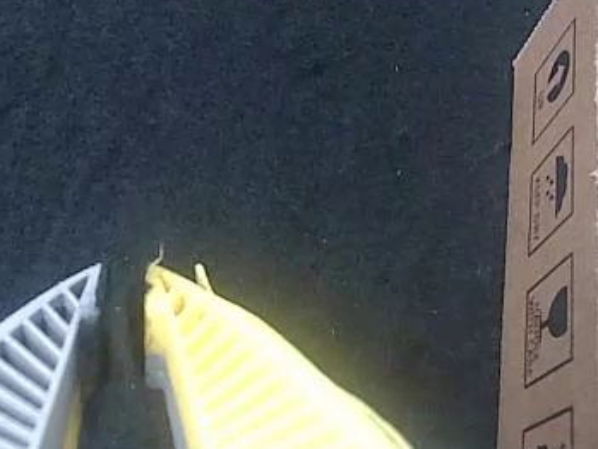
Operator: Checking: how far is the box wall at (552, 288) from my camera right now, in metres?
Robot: That's 0.174 m.
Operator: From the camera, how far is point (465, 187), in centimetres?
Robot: 21.3 cm from the camera.
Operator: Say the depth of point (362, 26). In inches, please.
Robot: I'd say 9.0 in.
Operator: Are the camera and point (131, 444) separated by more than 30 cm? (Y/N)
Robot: N
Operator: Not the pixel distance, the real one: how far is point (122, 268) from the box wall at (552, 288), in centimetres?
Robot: They're about 9.6 cm apart.
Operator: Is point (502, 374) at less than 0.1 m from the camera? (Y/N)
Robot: N
